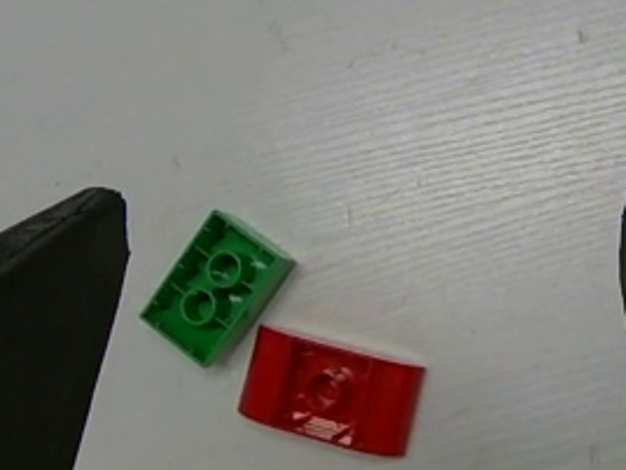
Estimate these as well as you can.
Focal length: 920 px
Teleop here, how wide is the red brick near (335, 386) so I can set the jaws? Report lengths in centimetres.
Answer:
3.3
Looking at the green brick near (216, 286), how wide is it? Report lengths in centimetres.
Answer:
3.6
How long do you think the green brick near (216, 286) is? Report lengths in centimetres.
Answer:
5.2
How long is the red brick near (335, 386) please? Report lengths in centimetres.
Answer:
6.0
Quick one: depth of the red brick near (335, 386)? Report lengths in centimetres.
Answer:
32.4
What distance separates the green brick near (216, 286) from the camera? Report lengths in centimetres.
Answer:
33.5
